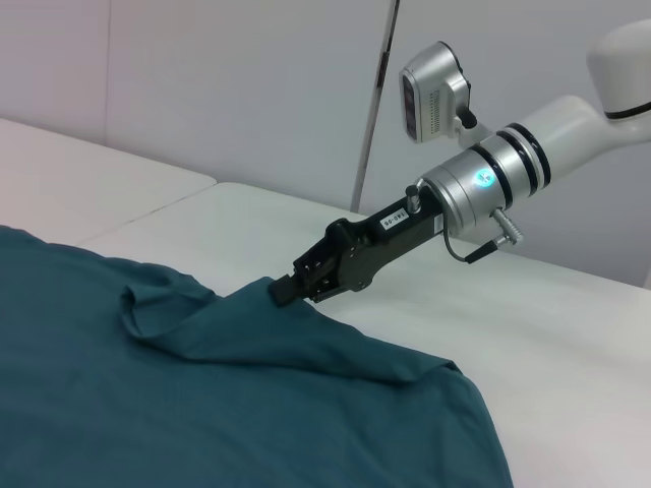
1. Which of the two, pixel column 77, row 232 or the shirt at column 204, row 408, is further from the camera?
Pixel column 77, row 232
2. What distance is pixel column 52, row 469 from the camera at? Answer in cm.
32.3 centimeters
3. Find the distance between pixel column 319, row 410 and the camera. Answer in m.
0.407 meters
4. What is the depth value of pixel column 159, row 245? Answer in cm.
61.7 centimeters
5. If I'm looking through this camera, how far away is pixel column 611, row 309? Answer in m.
0.652 meters
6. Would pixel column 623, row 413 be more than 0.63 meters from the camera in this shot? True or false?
False
